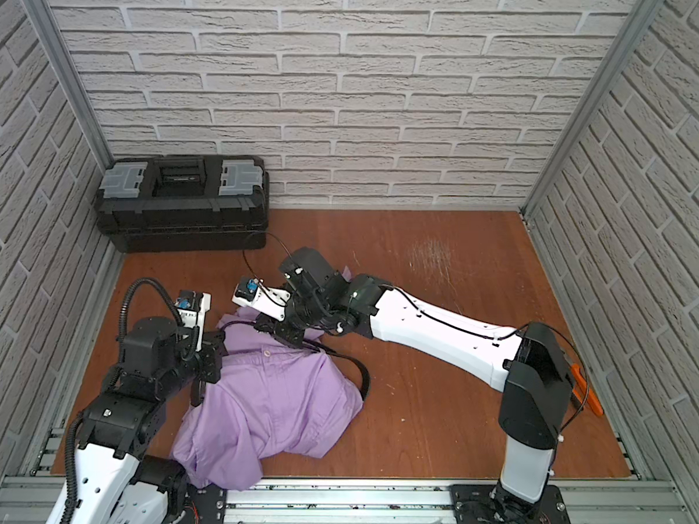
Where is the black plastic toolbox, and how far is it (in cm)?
(144, 204), 99.5 cm
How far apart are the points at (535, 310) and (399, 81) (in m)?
0.640
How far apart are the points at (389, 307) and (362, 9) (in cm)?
62.9
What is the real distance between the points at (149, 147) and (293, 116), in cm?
39.4
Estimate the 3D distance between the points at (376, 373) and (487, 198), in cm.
67.1
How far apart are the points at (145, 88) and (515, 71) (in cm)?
85.3
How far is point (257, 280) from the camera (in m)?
0.664
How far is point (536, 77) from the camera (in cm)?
96.8
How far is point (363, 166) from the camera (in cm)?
116.3
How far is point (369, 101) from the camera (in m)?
1.014
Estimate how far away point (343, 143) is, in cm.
111.3
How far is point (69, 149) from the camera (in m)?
0.976
